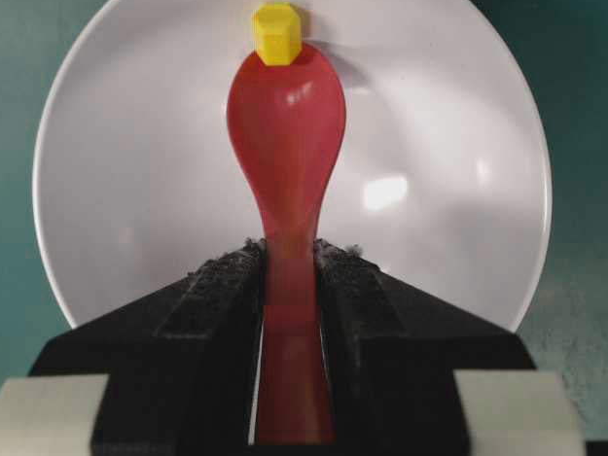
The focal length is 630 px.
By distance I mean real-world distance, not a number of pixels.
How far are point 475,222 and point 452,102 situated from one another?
42mm

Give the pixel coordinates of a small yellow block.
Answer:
(277, 31)

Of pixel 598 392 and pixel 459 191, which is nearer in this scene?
pixel 459 191

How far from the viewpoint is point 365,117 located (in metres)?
0.24

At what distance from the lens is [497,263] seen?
0.21 metres

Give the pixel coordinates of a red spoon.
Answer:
(287, 121)

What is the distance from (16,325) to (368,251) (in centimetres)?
17.1

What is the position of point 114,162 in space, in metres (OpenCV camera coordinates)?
(-0.065, -0.022, 0.217)

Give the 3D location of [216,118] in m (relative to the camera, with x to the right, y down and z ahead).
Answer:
(-0.033, -0.041, 0.237)

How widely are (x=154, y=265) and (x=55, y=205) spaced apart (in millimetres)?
47

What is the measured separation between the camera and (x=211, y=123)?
23.8cm

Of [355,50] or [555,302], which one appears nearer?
[355,50]

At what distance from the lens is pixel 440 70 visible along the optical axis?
8.03 inches

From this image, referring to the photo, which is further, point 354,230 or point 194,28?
point 354,230

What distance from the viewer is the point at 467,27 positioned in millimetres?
186

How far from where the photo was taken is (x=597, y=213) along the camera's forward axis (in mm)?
252

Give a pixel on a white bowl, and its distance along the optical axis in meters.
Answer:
[140,189], 0.229 meters

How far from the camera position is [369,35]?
205 mm

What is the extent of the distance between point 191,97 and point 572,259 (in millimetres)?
164

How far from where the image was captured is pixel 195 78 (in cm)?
21.9
